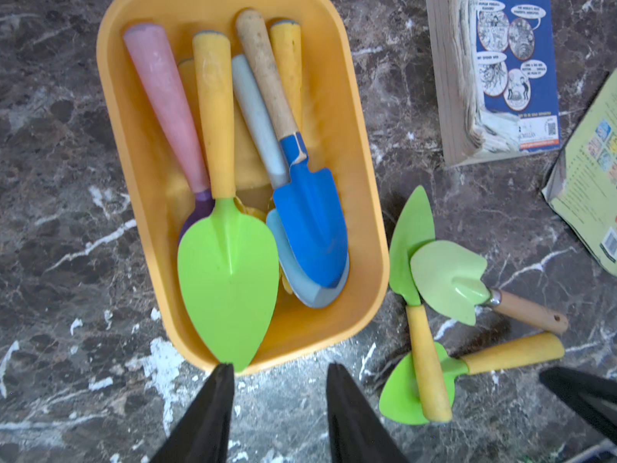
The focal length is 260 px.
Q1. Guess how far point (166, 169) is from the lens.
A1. About 20.4 centimetres.

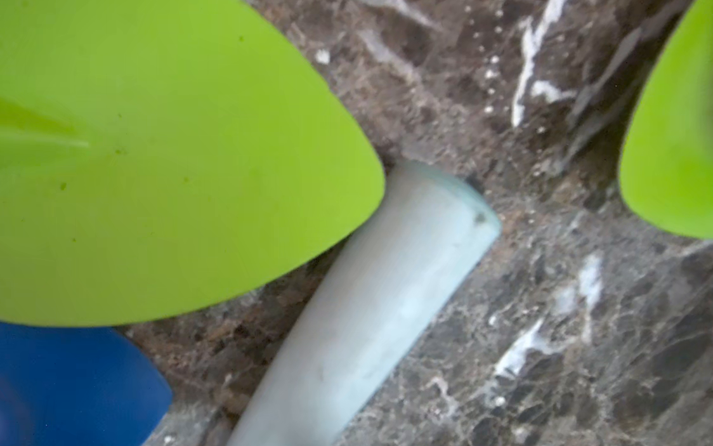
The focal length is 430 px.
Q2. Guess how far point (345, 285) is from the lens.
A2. About 9.6 centimetres.

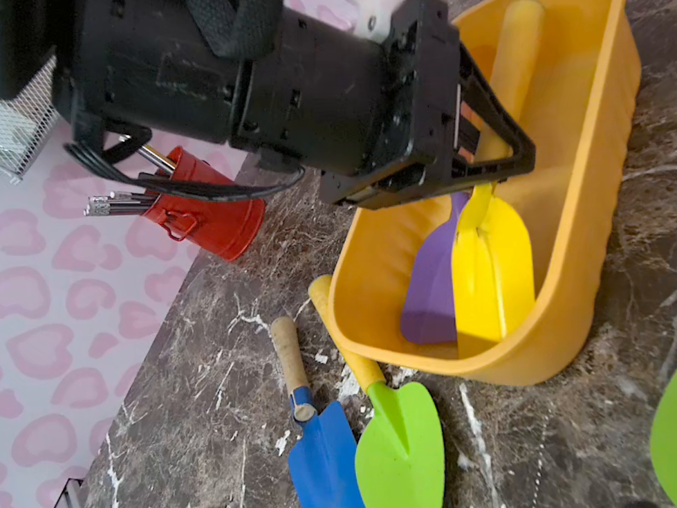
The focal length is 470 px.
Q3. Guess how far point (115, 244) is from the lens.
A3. About 76.6 centimetres.

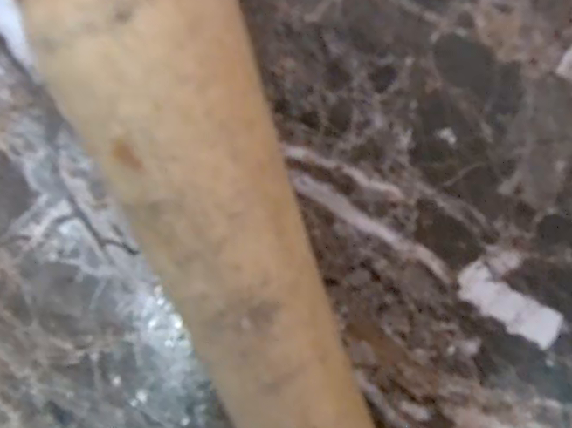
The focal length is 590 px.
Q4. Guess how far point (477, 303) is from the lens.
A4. About 8.5 centimetres.

